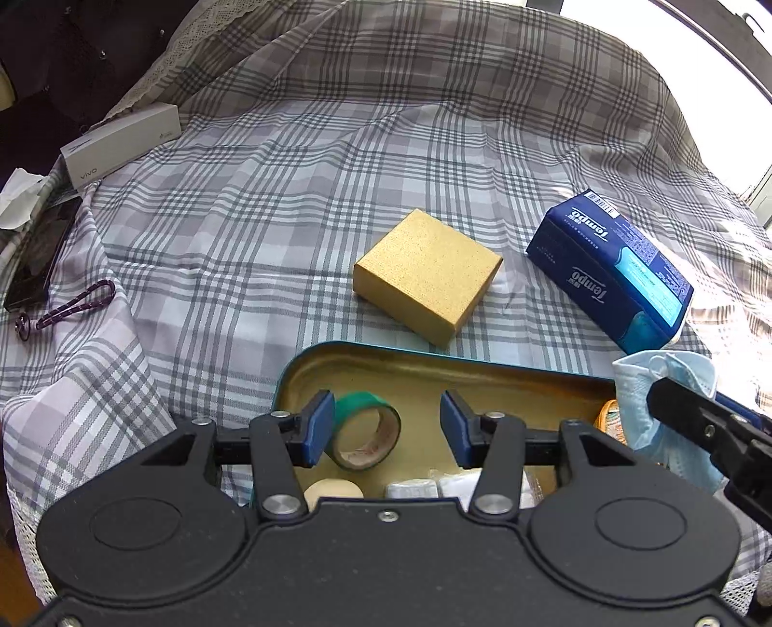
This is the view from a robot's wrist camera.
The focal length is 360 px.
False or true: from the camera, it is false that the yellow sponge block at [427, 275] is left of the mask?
false
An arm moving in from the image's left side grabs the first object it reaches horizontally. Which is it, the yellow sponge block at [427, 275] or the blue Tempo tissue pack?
the yellow sponge block
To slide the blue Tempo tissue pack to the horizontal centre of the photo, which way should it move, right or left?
left
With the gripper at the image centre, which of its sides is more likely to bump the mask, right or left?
right
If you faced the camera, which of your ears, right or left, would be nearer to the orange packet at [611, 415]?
left
